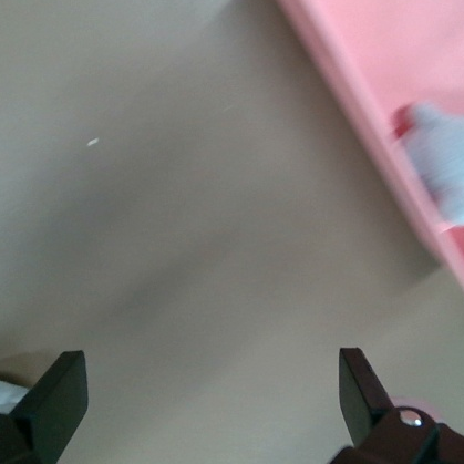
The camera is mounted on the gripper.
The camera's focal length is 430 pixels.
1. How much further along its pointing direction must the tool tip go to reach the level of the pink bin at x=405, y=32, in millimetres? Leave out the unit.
206
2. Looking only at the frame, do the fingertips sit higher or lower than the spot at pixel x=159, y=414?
Higher
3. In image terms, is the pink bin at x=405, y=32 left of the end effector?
No
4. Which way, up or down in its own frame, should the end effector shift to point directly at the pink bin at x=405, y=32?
up
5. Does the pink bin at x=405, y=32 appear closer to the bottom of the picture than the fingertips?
No
